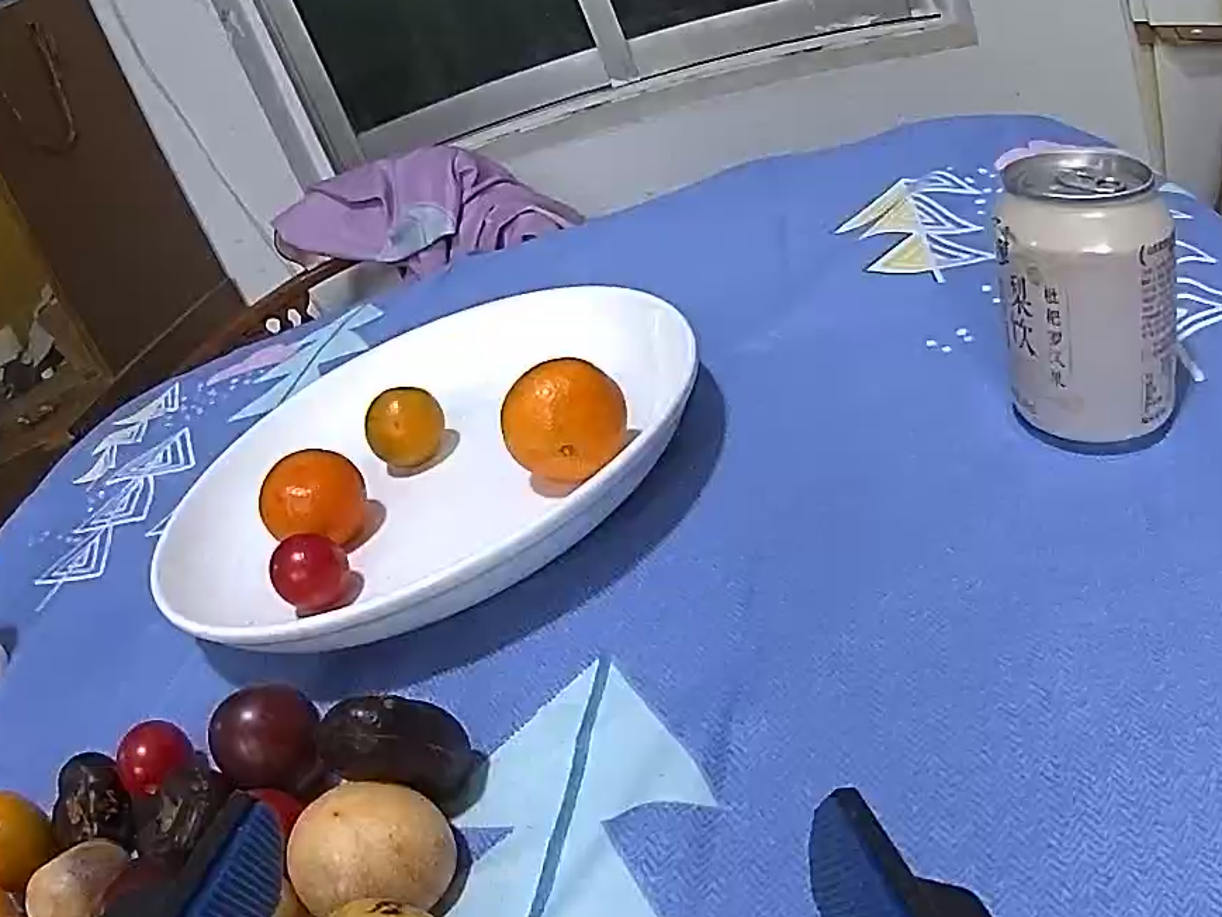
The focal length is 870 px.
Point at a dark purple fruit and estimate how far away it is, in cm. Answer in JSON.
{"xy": [415, 746], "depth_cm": 22.5}
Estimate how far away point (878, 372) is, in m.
0.34
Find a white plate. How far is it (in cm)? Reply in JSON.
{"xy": [220, 580], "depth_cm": 36.9}
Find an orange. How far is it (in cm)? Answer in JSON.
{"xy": [563, 415], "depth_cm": 30.9}
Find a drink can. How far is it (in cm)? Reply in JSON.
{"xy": [1087, 244], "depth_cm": 20.9}
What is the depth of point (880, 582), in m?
0.25
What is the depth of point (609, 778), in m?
0.23
